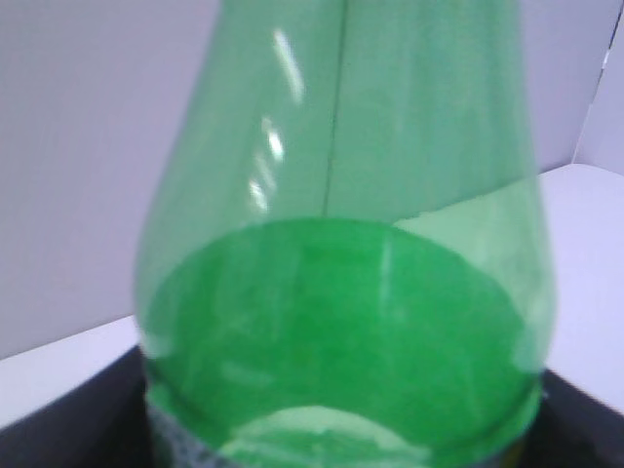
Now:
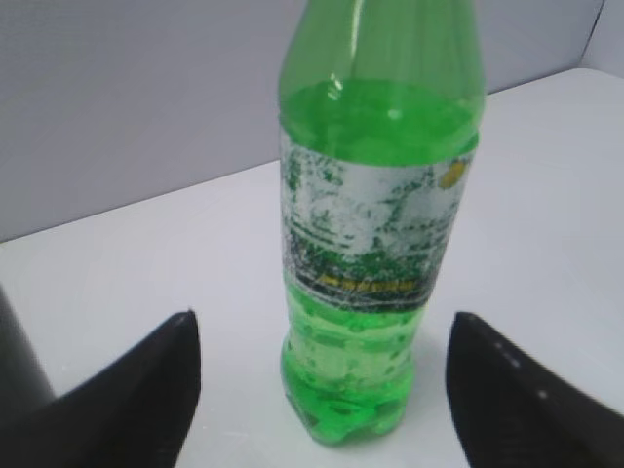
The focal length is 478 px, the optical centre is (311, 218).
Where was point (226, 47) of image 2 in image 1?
[153, 142]
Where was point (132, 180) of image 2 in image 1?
[20, 308]
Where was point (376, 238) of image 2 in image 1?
out of view
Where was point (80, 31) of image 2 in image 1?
out of view
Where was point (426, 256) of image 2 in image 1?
out of view
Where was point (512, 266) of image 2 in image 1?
hidden
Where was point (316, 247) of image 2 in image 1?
out of view
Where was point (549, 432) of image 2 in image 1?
on the gripper
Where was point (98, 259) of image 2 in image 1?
out of view
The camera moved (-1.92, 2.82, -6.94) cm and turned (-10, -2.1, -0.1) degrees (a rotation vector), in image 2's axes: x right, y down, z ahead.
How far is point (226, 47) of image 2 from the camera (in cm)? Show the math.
Match in image 1: (153, 142)
Lens distortion: small
With the camera's turn undone = (153, 142) rotated by (10, 2.1, 0.1) degrees = (166, 54)
Shift in x = 166 − 226 = -60 px
Pixels from centre = 166 − 311 = -145 px
Depth = (focal length × move right − pixels from centre × move ahead) / shift = (478 × (-1.92) − (-145) × (-6.94)) / (-60) = (-917.76 − 1006.3) / (-60) = -1924.06 / (-60) = 32.1 cm
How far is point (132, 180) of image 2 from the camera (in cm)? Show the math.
Match in image 1: (20, 308)
Lens distortion: small
With the camera's turn undone = (20, 308) rotated by (10, 2.1, 0.1) degrees = (48, 222)
Shift in x = 48 − 132 = -84 px
Pixels from centre = 48 − 311 = -263 px
Depth = (focal length × move right − pixels from centre × move ahead) / shift = (478 × (-1.92) − (-263) × (-6.94)) / (-84) = (-917.76 − 1825.22) / (-84) = -2742.98 / (-84) = 32.7 cm
